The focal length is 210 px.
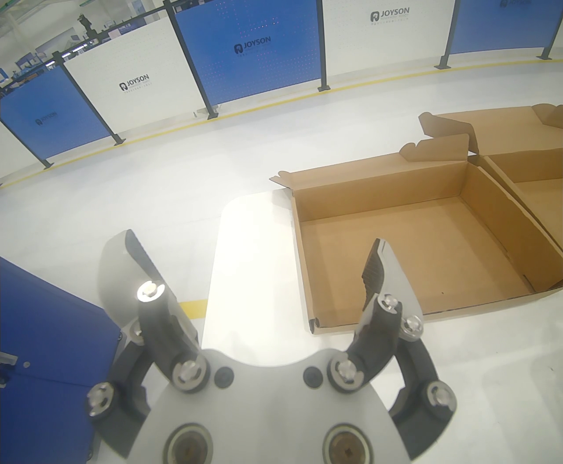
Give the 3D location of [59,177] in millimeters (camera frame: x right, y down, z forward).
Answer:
(-3106, -788, 2851)

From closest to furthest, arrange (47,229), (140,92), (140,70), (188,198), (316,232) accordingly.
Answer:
1. (316,232)
2. (188,198)
3. (47,229)
4. (140,70)
5. (140,92)

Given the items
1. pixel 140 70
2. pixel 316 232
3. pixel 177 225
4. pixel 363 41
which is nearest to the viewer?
pixel 316 232

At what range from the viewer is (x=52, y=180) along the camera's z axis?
285.4 cm

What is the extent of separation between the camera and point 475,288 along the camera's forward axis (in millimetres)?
275

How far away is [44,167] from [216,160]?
3563 millimetres

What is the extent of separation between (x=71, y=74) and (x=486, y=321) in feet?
13.909

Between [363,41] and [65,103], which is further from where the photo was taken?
[65,103]

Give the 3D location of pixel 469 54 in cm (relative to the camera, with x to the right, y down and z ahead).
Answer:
(259.5, -234.8, 246.2)

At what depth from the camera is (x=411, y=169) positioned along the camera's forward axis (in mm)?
360

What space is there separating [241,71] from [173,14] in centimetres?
91.3

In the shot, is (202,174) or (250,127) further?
(250,127)

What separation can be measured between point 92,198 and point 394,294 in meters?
2.973

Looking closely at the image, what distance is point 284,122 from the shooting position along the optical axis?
2.366 meters

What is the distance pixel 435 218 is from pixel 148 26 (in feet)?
11.200

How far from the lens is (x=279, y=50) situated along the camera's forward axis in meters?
2.420

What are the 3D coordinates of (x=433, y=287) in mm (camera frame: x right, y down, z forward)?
(228, 79, 290)

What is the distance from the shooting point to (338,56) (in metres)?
2.454

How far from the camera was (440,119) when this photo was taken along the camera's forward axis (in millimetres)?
445

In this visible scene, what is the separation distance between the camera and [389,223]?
374 mm

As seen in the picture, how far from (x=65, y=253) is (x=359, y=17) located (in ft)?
12.298

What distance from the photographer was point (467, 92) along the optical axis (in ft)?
6.568
